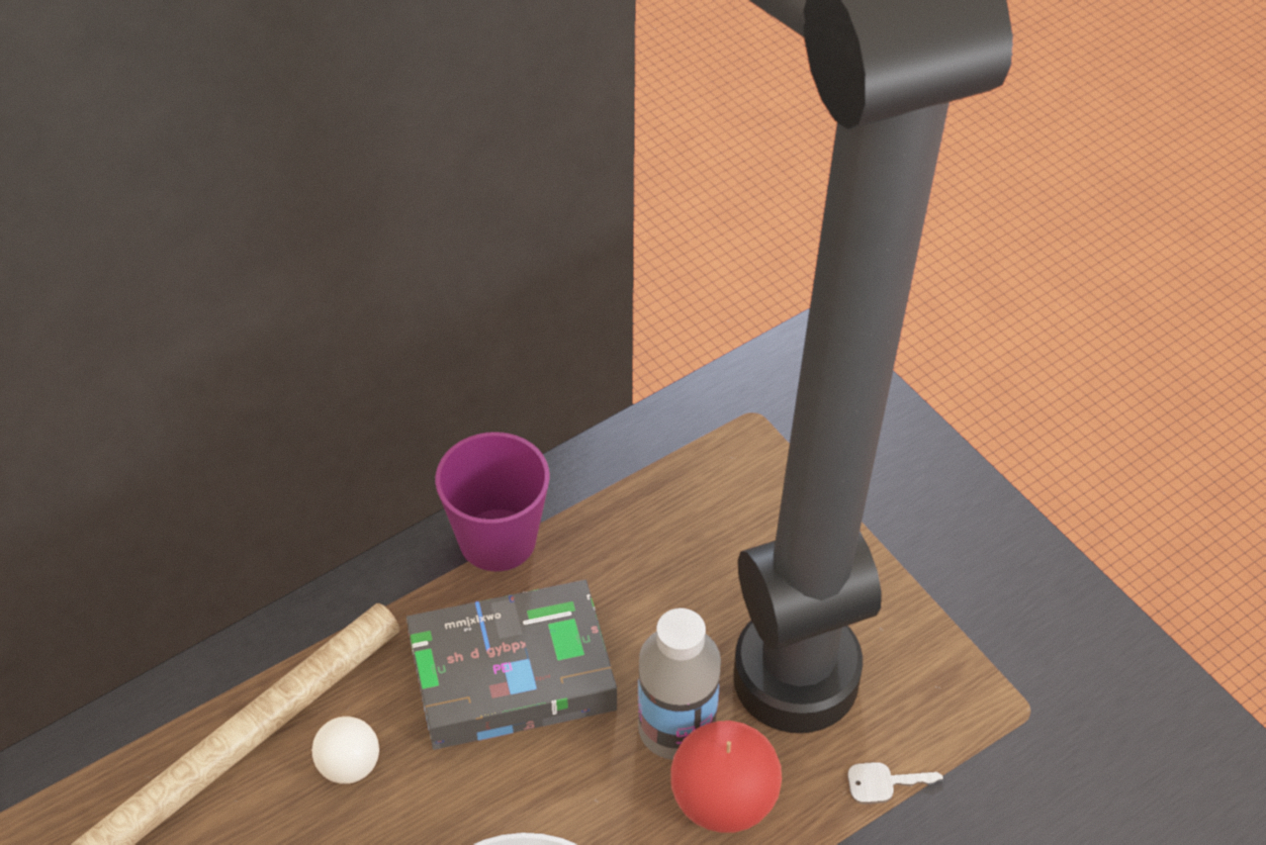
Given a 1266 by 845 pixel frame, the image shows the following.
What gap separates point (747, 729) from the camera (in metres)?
1.244

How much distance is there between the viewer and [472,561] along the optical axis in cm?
138.9

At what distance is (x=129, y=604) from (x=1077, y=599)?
0.837 meters

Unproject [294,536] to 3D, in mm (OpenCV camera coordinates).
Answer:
(-314, 106, 1813)

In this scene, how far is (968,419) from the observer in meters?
2.545

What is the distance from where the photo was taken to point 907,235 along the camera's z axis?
0.945 metres

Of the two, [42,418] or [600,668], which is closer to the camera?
[600,668]

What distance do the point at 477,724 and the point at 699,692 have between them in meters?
0.157

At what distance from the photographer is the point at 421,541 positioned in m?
1.406

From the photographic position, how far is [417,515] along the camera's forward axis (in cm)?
191.2

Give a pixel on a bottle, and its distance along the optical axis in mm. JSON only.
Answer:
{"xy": [677, 682], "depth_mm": 1228}

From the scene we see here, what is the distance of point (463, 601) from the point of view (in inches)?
54.10

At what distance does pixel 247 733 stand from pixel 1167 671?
62.2cm

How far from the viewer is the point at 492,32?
1.530 m

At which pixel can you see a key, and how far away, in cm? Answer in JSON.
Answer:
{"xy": [881, 782], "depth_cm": 128.2}

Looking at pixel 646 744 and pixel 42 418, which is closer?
pixel 646 744

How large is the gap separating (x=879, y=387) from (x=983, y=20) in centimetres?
25.3

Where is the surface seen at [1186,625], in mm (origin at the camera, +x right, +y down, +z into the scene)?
(664, 244, 2347)

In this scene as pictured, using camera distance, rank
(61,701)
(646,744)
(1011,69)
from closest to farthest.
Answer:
1. (646,744)
2. (61,701)
3. (1011,69)
